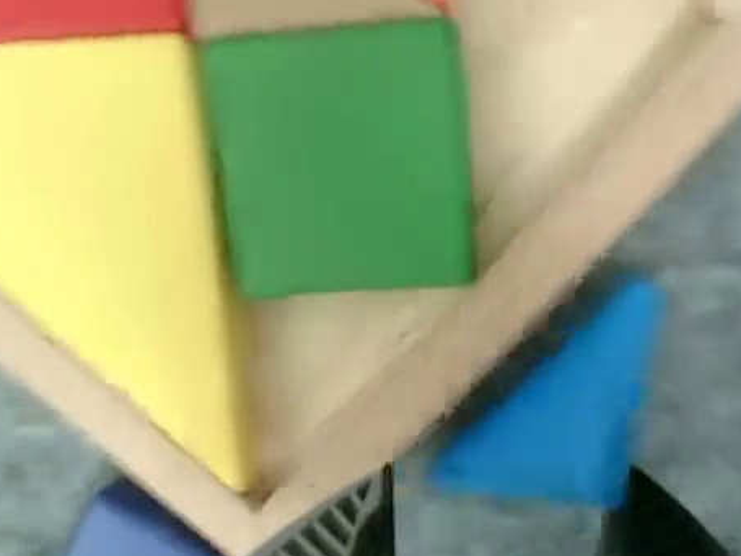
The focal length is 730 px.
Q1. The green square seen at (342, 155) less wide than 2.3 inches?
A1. yes

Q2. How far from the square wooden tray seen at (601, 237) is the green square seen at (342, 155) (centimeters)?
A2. 3.9 centimeters

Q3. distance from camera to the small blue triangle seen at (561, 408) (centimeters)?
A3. 11.3 centimeters

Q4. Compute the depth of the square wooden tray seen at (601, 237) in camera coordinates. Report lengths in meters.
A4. 0.109 meters

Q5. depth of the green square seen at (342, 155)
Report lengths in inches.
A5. 4.2 inches

